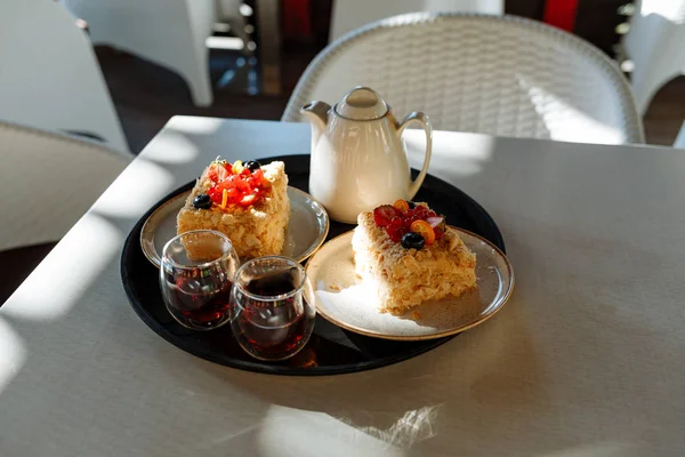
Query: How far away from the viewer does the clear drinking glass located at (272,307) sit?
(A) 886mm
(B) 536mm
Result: A
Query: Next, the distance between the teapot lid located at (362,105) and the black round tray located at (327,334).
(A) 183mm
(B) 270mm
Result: B
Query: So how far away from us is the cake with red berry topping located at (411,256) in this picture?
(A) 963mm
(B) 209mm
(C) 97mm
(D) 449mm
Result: A
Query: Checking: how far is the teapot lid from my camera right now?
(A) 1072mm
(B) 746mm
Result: A
